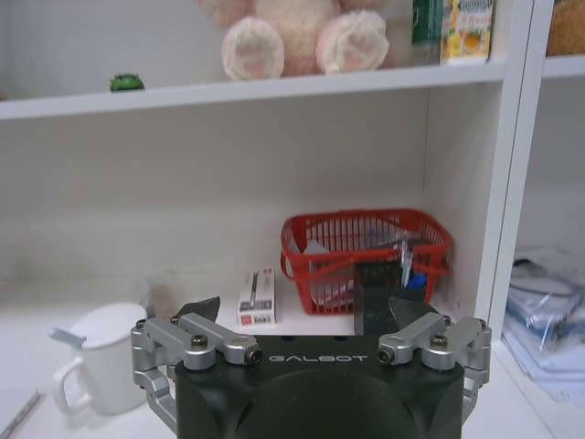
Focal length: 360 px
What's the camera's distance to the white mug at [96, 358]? ~38.1 cm
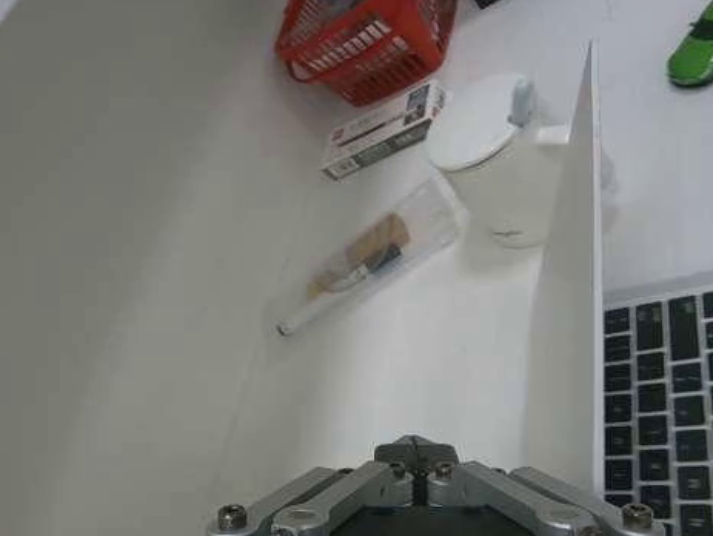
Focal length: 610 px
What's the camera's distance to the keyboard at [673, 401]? ~31.1 cm
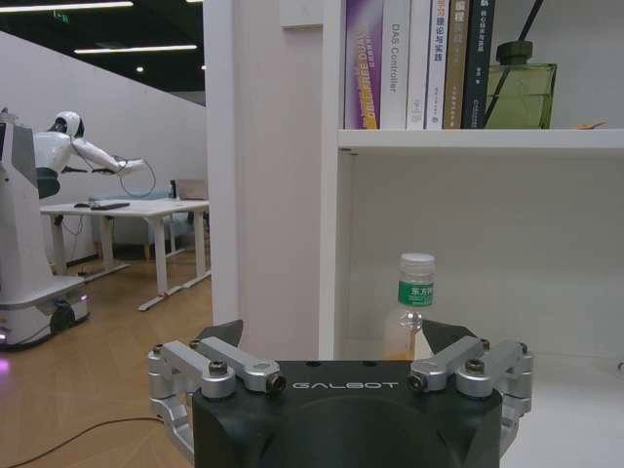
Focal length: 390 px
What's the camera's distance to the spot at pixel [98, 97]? ~425.0 cm
